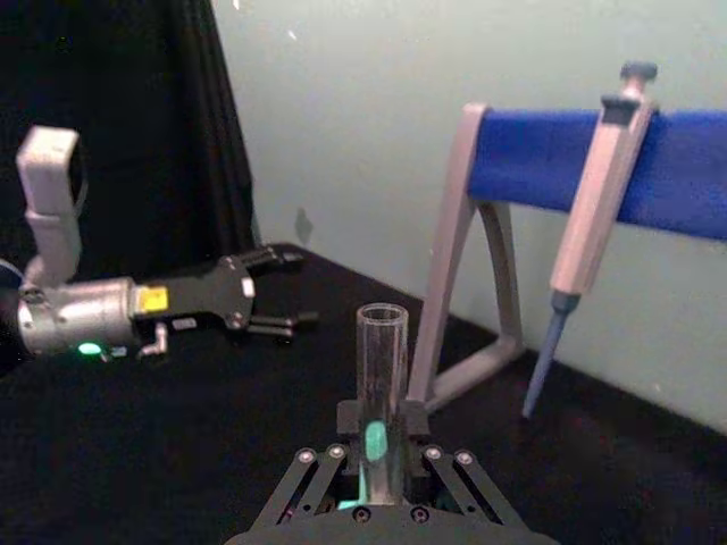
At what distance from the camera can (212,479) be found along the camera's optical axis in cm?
36.4

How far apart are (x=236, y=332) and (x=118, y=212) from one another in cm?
66.2

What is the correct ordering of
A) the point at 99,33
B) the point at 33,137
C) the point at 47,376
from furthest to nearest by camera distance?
the point at 99,33, the point at 47,376, the point at 33,137

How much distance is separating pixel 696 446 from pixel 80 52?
1.022 meters

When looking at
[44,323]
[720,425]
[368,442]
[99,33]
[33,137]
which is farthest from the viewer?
[99,33]

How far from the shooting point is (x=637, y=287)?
1.326 feet

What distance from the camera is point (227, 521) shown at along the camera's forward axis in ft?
1.074

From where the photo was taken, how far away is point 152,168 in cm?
89.6

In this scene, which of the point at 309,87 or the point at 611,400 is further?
the point at 309,87

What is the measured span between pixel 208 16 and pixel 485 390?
0.856m

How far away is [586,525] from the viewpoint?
0.310m

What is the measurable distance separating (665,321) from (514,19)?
31.0 cm

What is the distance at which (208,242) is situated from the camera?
100.6 cm

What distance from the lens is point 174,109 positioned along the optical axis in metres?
0.894

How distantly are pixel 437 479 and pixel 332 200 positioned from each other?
658 millimetres

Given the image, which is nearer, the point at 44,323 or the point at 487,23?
the point at 44,323

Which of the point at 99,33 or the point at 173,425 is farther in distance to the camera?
the point at 99,33

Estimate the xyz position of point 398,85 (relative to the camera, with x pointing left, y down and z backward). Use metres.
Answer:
(-0.047, -0.235, -0.560)

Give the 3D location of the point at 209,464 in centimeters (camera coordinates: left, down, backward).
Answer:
(12.9, 16.4, -37.8)

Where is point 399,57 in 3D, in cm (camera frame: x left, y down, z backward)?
(-4.7, -26.3, -54.4)

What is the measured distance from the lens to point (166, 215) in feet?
3.065

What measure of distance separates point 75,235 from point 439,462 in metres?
0.297

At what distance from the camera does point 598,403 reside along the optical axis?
420 mm
